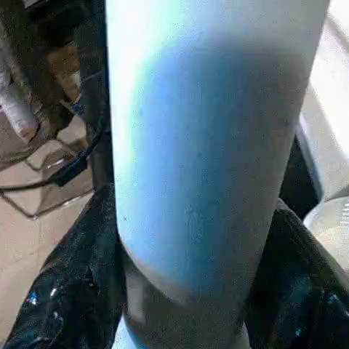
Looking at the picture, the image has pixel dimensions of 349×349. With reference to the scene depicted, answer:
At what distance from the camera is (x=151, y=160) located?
5.9 centimetres

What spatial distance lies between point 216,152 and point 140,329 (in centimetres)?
6.0

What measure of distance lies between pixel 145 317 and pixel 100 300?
2.2 centimetres

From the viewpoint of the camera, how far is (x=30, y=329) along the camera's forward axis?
5.1 cm

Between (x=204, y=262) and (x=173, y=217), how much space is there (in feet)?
0.047

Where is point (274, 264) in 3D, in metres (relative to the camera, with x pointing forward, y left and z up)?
(0.075, -0.026, -0.024)

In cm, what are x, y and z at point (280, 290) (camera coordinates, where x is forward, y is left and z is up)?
(7.2, -2.6, -2.9)

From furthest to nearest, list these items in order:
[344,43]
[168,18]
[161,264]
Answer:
[344,43], [161,264], [168,18]

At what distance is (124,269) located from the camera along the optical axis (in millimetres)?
76

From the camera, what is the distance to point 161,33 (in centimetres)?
4.9

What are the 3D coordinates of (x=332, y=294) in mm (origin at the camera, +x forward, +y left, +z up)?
(60, -32, -25)

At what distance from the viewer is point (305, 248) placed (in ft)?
0.231

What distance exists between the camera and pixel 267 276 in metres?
0.077

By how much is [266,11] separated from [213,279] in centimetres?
5.8

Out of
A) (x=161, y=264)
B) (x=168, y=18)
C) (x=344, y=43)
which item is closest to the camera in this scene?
(x=168, y=18)

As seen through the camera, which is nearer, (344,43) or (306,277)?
(306,277)

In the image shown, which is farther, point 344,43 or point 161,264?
point 344,43

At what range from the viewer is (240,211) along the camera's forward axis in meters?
0.064

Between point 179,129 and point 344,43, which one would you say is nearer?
point 179,129

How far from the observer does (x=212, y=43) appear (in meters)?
0.049

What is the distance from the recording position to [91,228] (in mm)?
71
